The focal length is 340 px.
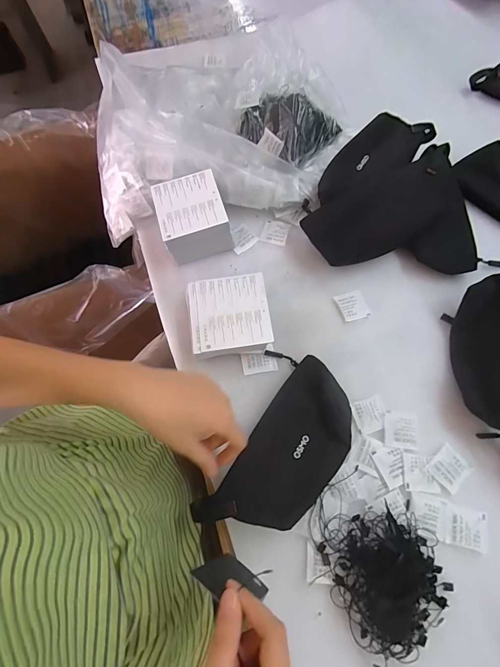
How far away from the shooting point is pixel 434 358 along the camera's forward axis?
0.43 m

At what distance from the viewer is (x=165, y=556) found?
33.7cm

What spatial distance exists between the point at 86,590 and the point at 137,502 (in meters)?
0.08

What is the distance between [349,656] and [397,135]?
0.62 metres

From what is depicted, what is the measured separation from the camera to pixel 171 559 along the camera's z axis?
1.135ft

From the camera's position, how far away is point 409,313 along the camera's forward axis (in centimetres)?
45.2

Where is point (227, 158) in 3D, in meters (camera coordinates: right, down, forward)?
(-0.032, -0.256, 0.497)

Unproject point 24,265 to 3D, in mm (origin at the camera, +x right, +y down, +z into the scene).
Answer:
(-805, -242, 1210)

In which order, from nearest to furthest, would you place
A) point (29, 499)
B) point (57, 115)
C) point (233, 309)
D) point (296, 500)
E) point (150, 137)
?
point (29, 499) → point (296, 500) → point (233, 309) → point (150, 137) → point (57, 115)

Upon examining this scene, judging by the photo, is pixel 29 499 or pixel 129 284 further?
pixel 129 284

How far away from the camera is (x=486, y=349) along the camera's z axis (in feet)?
1.33

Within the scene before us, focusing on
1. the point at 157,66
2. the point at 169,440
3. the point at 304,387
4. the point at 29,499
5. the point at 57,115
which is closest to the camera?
the point at 29,499

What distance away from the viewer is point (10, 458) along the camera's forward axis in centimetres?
25.3

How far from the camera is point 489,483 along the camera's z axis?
0.38 m

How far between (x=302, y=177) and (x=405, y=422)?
0.37 m

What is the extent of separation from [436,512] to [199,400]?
0.29m

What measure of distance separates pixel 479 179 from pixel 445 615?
22.03 inches

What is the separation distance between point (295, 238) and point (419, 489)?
357 mm

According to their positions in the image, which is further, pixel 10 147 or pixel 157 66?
pixel 10 147

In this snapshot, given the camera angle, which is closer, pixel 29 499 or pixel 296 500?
pixel 29 499

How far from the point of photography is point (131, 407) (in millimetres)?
297

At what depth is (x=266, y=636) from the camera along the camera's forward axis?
8.68 inches

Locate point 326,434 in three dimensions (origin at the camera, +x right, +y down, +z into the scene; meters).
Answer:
(0.084, 0.112, 0.373)
